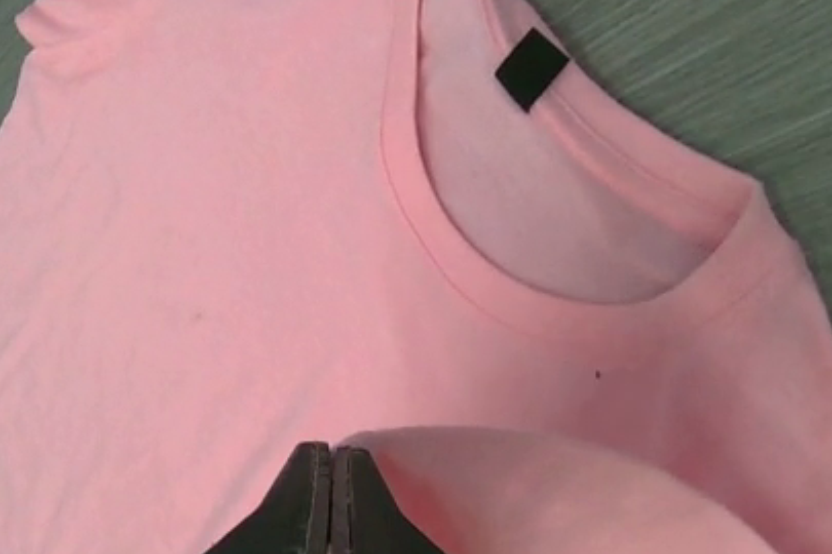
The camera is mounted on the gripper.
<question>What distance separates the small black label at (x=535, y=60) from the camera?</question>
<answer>247 mm.</answer>
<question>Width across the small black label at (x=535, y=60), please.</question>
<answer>20 mm.</answer>
